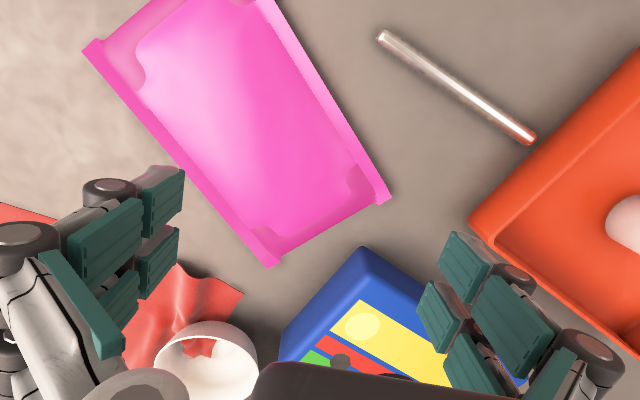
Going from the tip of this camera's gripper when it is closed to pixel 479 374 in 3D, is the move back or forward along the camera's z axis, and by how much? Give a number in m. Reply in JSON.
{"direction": "back", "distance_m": 0.039}

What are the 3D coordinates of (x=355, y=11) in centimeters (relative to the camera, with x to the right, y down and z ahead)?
(3.0, -15.8, 26.5)

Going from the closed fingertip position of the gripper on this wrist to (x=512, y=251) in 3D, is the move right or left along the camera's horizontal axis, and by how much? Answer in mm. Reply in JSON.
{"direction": "right", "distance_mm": 216}

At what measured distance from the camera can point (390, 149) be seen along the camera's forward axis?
31.1cm

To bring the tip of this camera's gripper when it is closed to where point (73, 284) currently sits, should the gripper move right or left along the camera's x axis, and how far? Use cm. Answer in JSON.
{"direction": "left", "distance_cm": 4.6}

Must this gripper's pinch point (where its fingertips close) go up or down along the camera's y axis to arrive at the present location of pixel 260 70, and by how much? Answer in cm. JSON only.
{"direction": "up", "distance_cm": 13.3}

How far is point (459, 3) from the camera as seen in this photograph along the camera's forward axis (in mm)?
264

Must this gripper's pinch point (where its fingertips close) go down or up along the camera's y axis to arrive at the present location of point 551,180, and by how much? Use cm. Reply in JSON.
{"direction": "up", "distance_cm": 3.9}

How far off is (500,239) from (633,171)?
141 mm

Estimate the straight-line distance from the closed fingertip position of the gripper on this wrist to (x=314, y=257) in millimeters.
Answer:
212

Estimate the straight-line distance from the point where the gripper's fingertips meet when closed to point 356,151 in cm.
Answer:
17.4

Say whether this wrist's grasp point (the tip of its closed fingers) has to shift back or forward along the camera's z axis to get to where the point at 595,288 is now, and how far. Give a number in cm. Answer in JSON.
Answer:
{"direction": "forward", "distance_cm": 22.4}

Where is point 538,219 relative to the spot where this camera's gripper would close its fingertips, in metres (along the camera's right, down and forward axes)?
(0.236, -0.001, 0.188)

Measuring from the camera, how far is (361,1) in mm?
263

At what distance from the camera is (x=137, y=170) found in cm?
31.5

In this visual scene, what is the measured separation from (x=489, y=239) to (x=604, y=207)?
0.15 meters

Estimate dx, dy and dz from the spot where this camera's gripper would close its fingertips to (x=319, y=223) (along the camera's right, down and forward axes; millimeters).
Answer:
(3, 3, 188)

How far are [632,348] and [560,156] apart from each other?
0.29 meters

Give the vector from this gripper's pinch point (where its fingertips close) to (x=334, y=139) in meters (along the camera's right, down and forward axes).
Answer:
(0.017, -0.079, 0.151)

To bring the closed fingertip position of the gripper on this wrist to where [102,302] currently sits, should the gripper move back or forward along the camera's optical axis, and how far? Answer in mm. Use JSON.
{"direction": "back", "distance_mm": 53}
